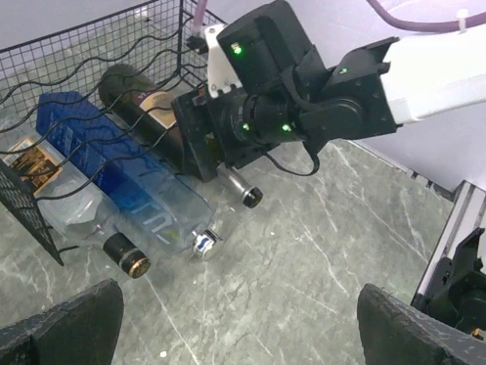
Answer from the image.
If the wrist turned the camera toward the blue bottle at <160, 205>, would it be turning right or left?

left

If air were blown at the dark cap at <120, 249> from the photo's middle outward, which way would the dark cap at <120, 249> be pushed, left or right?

left

